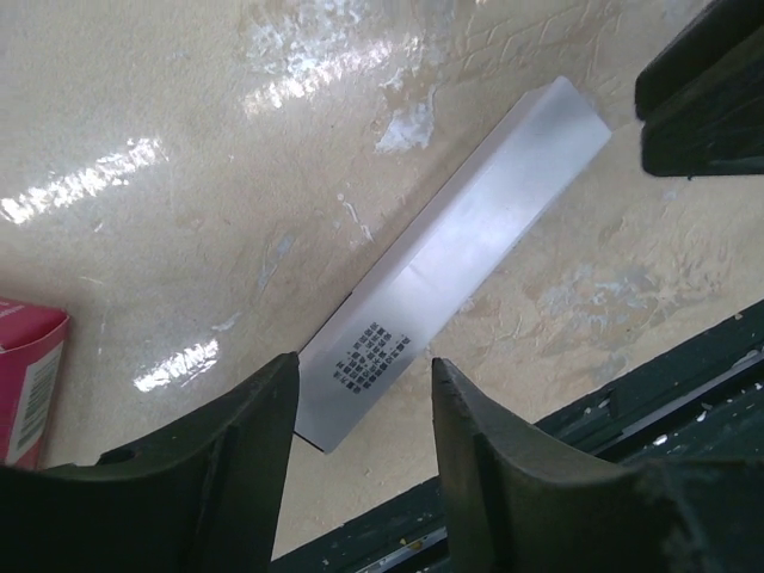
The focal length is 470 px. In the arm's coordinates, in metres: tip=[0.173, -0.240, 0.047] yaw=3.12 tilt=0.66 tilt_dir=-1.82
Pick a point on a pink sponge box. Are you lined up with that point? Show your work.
Pink sponge box: pixel (32, 331)
Going straight down, the gripper lands at: (359, 355)
Error right in the image ≈ -0.099 m
Error up in the image ≈ 0.012 m
Image right, in the arm's axes = (cos(yaw), sin(yaw)) = (cos(3.12), sin(3.12)) = (-1.000, 0.022)
Image up, in the arm's axes = (-sin(yaw), cos(yaw)) = (-0.022, -1.000)
Move = error right · image right + error up · image up = -0.099 · (-1.000, 0.022) + 0.012 · (-0.022, -1.000) = (0.099, -0.014) m
Target = tip + move = (0.173, -0.240) + (0.099, -0.014) = (0.272, -0.254) m
Length of the move = √(0.099² + (-0.014)²) = 0.100 m
Lined up (within 0.02 m)? 0.100 ≥ 0.02, so no
